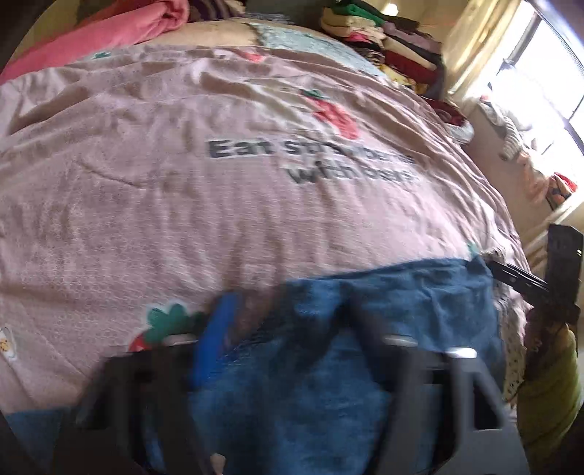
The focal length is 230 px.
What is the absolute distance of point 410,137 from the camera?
0.288 m

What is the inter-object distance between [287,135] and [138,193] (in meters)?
0.137

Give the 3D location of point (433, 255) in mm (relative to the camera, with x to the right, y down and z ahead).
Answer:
(131, 13, 175)

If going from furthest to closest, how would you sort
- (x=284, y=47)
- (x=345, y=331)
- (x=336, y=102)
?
1. (x=284, y=47)
2. (x=336, y=102)
3. (x=345, y=331)

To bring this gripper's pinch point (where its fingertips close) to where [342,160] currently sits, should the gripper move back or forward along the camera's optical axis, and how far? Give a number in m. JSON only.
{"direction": "forward", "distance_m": 0.067}

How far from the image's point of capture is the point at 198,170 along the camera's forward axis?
0.469 ft

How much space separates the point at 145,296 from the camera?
9.8cm

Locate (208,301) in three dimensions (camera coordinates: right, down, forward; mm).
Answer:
(-42, 32, 108)

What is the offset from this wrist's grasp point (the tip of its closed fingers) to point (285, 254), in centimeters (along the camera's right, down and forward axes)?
(-0.2, -2.6, 0.3)

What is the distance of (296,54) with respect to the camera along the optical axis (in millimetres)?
386

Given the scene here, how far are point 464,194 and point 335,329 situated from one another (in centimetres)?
30.7

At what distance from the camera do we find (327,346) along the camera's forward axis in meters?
0.102

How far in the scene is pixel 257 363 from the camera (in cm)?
9.2

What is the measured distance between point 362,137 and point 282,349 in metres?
0.248

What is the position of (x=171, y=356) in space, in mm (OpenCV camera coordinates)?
(-44, 43, 67)

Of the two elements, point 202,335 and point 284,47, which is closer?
point 202,335

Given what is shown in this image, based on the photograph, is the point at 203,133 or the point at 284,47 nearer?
the point at 203,133

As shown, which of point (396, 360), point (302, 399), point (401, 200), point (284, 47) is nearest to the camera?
point (396, 360)

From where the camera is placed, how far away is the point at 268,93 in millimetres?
224

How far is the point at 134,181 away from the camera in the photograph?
0.403 ft

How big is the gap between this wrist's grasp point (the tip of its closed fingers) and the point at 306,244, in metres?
0.036

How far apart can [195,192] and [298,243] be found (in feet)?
0.245

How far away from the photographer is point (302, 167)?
0.572 feet

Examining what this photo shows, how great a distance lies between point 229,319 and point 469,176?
1.432ft

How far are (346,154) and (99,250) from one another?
22.0 centimetres

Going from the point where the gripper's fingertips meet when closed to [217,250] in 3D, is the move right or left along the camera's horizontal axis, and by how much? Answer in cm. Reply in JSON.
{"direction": "left", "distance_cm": 4.1}

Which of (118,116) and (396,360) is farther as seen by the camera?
(118,116)
